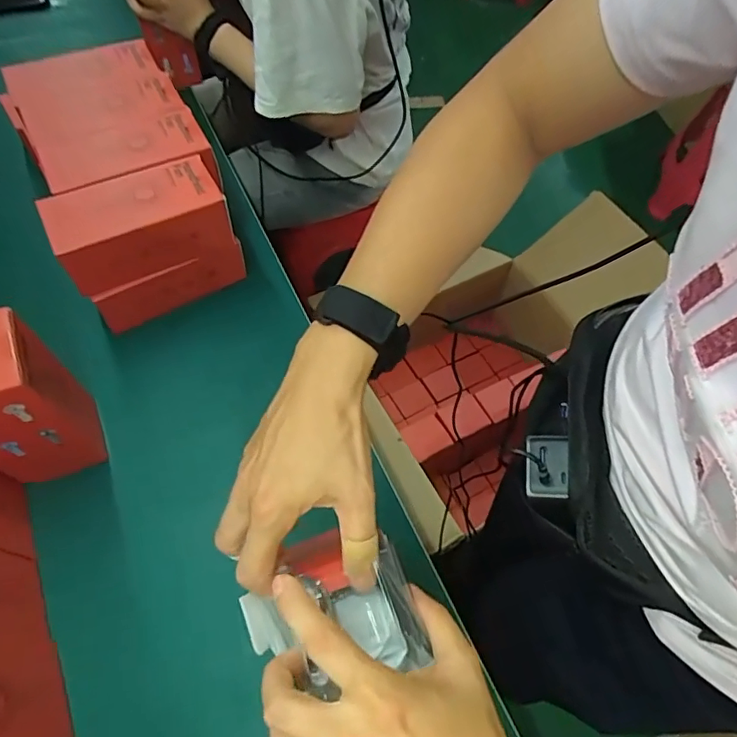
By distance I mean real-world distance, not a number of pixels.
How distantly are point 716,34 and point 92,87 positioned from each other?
65.2cm

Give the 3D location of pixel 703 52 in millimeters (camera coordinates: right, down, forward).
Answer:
(158, -149, 247)

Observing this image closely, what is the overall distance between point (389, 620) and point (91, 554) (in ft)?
1.345

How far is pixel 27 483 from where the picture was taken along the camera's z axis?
550 millimetres

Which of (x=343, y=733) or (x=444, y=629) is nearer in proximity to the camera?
(x=343, y=733)

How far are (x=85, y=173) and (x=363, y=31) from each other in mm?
409

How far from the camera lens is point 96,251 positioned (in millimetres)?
537

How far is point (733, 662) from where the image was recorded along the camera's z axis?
0.363 m

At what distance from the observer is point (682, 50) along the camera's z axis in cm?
25.0

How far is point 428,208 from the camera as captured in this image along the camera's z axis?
324mm

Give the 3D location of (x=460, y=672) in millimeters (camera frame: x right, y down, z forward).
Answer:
(50, 165, 284)

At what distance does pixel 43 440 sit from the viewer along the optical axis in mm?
496

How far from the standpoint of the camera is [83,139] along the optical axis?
1.909 ft

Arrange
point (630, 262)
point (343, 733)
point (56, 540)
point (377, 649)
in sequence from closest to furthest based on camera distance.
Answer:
point (343, 733)
point (377, 649)
point (56, 540)
point (630, 262)

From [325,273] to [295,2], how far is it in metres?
0.638

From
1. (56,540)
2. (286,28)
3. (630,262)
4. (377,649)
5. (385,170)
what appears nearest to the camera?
(377,649)

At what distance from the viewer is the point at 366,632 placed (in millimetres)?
308

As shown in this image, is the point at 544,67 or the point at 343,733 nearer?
the point at 343,733

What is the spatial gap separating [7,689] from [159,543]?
21.5 centimetres

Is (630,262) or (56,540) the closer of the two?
(56,540)

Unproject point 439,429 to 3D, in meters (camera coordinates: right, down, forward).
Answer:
(0.136, 0.118, 1.010)

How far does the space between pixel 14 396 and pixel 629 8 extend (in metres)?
0.492

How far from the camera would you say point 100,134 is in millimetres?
591
